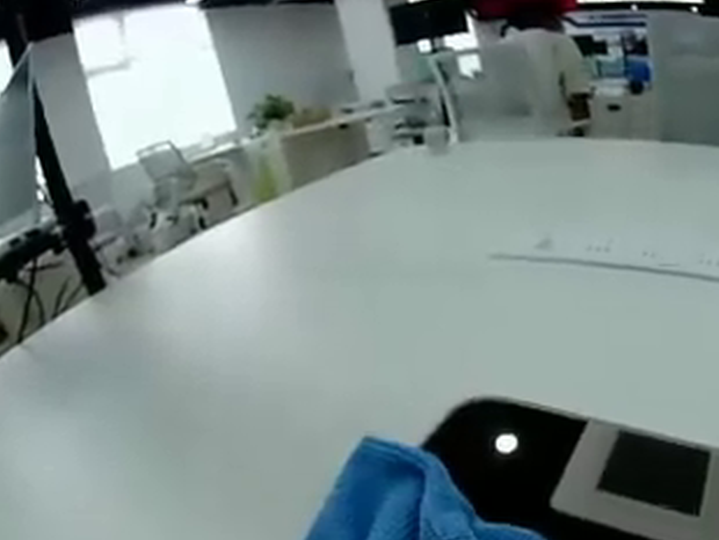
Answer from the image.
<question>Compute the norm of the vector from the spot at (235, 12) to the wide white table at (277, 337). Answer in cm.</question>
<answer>595.1 centimetres</answer>
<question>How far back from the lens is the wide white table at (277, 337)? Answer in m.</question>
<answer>0.308 metres</answer>
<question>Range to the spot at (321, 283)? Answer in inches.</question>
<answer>14.9 inches</answer>
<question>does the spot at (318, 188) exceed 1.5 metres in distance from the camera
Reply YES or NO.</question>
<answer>NO</answer>
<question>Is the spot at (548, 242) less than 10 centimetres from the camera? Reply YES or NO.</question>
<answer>NO</answer>
